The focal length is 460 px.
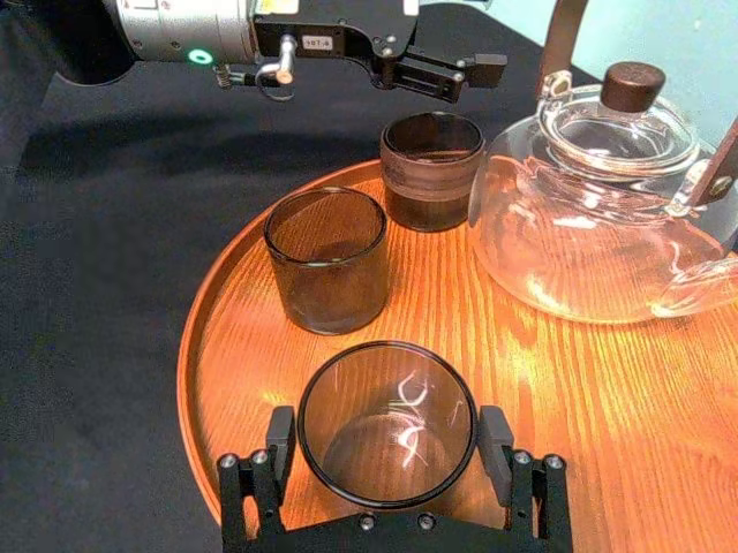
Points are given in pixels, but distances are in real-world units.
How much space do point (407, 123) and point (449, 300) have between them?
0.446 feet

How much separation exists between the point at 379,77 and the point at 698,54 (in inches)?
12.09

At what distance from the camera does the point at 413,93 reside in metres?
0.486

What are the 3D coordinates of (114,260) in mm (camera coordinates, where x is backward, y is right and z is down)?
(-325, -185, -16)

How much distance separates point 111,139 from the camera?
17.87 inches

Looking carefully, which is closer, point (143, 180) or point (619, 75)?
point (619, 75)

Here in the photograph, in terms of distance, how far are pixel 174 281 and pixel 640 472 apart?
11.36 inches

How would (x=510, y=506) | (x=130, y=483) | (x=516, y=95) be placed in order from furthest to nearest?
(x=516, y=95)
(x=130, y=483)
(x=510, y=506)

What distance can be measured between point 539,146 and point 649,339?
12.4 cm

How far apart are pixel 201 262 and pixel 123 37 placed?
14.5 cm

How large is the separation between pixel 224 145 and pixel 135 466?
0.307m

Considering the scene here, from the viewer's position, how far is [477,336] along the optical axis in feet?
0.856

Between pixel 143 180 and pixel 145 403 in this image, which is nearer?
pixel 145 403

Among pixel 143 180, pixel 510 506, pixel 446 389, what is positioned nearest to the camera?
pixel 510 506

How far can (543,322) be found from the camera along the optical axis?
26.5cm

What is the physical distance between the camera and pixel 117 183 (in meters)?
0.395

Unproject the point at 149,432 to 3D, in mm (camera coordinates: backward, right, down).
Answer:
(-231, -114, 77)

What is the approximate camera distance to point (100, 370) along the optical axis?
0.259m

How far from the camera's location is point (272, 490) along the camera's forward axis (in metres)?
0.145

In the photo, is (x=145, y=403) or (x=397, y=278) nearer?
(x=145, y=403)

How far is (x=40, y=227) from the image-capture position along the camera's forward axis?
359 mm

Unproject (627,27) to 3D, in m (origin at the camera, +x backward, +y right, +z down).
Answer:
(-0.449, 0.256, -0.257)

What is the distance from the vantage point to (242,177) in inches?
15.35
